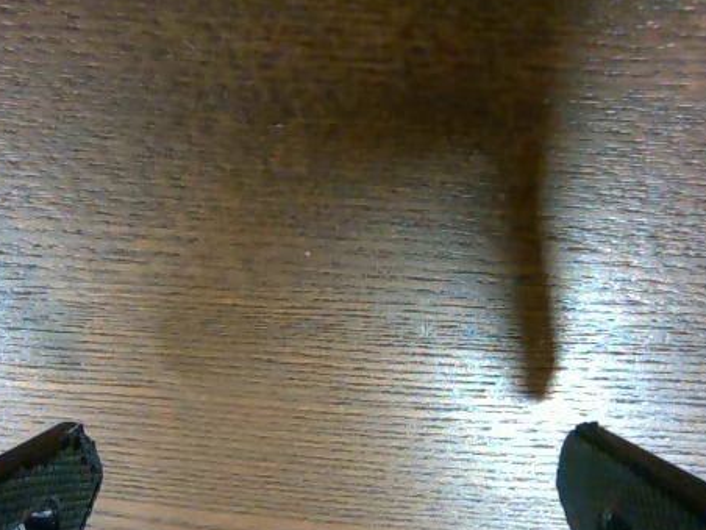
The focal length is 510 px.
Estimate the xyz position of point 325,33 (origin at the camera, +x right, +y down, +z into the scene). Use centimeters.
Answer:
(-0.4, -3.3, 7.2)

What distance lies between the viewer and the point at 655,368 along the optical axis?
0.101m

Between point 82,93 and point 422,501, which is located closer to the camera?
point 82,93

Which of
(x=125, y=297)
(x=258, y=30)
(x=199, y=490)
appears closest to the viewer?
(x=258, y=30)

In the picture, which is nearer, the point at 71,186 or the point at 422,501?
the point at 71,186

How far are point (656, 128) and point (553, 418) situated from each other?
0.199ft

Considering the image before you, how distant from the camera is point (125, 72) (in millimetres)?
74

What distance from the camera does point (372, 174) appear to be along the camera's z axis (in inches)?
3.22

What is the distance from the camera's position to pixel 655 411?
4.22 inches

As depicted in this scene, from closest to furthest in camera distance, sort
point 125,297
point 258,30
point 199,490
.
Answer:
point 258,30 < point 125,297 < point 199,490

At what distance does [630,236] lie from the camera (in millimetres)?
87

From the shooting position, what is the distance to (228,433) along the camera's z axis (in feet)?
0.368

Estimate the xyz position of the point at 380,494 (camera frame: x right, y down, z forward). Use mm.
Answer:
(6, 55, 122)

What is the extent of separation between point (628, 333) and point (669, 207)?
1.01 inches

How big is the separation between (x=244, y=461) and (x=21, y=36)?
0.310 ft

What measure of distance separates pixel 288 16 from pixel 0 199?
0.194 feet

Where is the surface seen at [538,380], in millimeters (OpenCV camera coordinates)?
(37, 23, 103)

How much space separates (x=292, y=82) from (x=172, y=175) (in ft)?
0.083

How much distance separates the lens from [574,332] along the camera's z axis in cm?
9.7

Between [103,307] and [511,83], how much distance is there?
0.082m

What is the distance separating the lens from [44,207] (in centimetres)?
8.5

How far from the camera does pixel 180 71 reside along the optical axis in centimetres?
7.4
